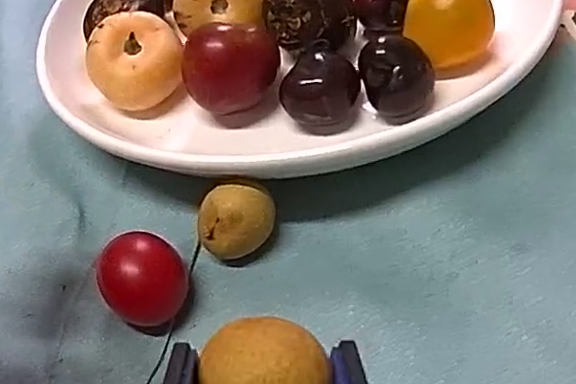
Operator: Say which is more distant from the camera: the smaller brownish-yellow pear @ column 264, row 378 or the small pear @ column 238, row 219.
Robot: the small pear
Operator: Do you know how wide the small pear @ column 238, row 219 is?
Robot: about 27 millimetres
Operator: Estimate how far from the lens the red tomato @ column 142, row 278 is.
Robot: about 191 millimetres
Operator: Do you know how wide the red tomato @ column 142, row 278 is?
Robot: about 34 millimetres
